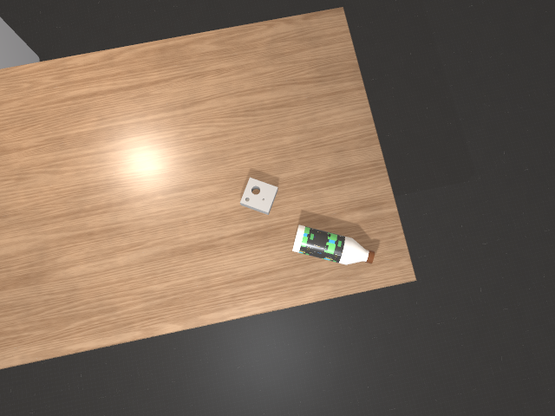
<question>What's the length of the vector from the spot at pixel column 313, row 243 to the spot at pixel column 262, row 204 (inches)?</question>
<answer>about 6 in</answer>
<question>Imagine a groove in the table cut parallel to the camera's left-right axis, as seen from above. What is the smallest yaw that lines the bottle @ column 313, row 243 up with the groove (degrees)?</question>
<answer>about 14 degrees</answer>
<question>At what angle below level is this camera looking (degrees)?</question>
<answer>about 78 degrees</answer>
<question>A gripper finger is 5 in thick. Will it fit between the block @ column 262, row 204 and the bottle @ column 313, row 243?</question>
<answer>no</answer>
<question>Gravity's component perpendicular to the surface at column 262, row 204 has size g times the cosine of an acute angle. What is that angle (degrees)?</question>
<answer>about 1 degree</answer>
